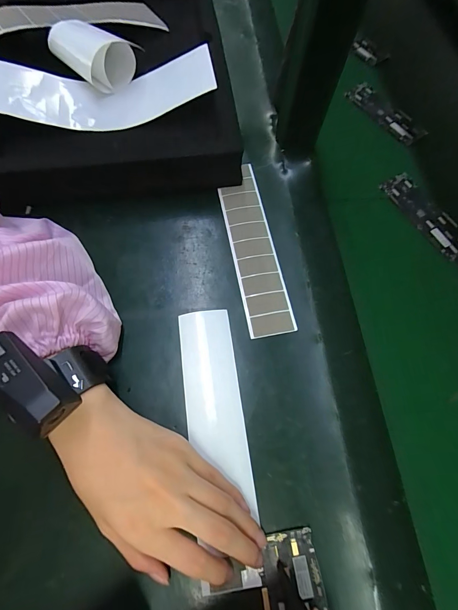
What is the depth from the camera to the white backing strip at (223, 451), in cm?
26.7
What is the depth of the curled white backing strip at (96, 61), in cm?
40.8
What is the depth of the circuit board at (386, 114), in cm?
42.8
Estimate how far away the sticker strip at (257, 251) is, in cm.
33.9
